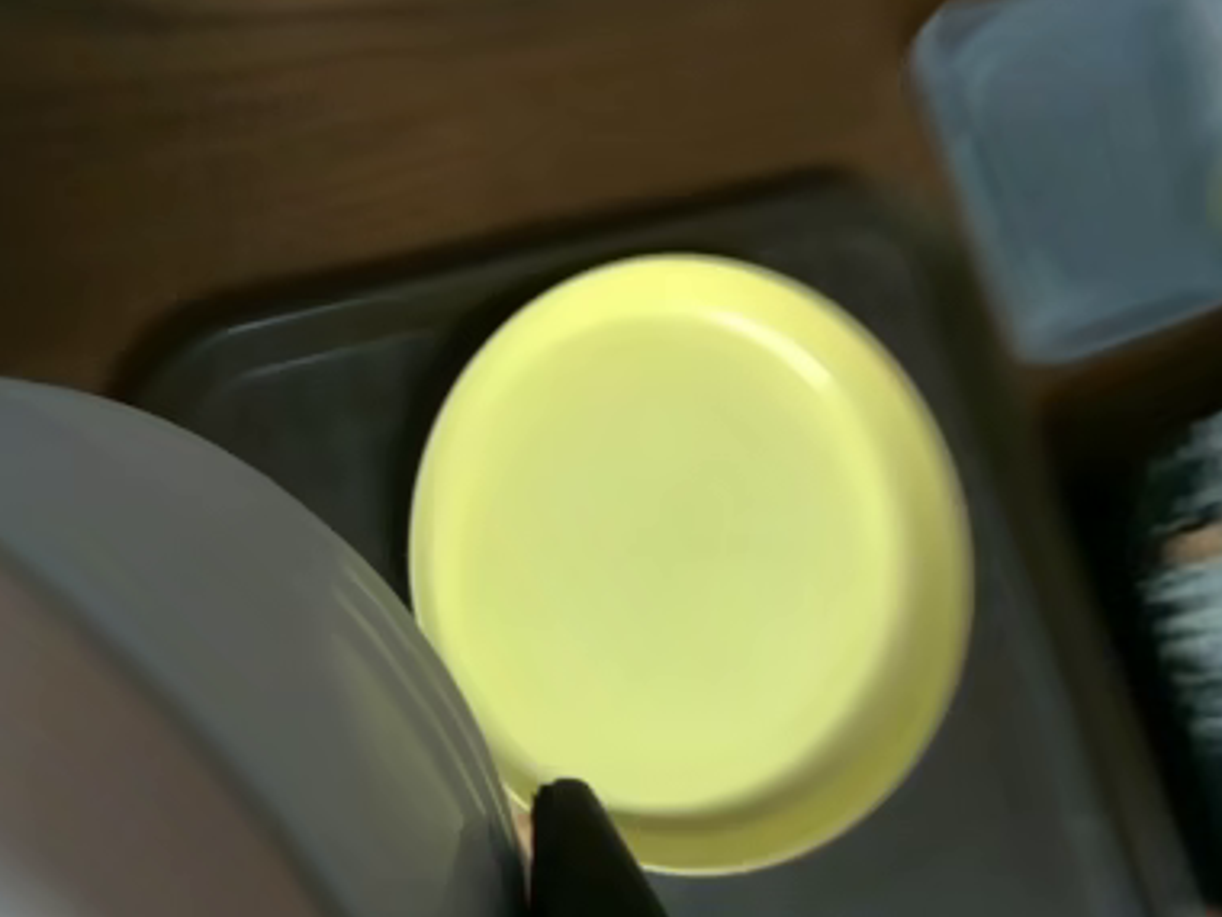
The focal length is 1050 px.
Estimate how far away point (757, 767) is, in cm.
33.1
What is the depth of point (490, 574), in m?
0.313
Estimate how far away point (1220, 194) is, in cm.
41.6
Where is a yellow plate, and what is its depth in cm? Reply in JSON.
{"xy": [689, 561], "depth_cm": 33.2}
